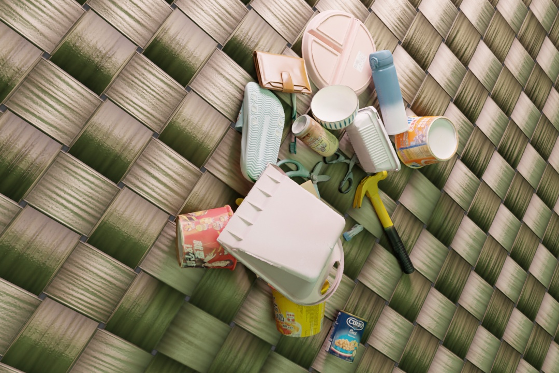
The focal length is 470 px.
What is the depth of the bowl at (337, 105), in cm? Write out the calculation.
Opposite edges: (310, 106), (358, 106)
Real span ≈ 12.0 cm
Span in the image = 358 − 310 = 48 px
Distance from the camera = focal length × real span / span in the image = 470 × 12.0 / 48 = 117.5 cm
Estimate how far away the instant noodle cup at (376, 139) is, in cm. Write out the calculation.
Opposite edges: (361, 108), (388, 171)
Real span ≈ 17.2 cm
Span in the image = √((388 − 361)² + (171 − 108)²) = 69 px
Distance from the camera = focal length × real span / span in the image = 470 × 17.2 / 69 = 117.2 cm
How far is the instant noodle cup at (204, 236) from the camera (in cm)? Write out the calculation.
Opposite edges: (206, 209), (206, 268)
Real span ≈ 12.0 cm
Span in the image = 268 − 209 = 59 px
Distance from the camera = focal length × real span / span in the image = 470 × 12.0 / 59 = 95.6 cm
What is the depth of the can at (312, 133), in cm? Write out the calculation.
Opposite edges: (294, 120), (335, 152)
Real span ≈ 12.5 cm
Span in the image = √((335 − 294)² + (152 − 120)²) = 52 px
Distance from the camera = focal length × real span / span in the image = 470 × 12.5 / 52 = 113.0 cm
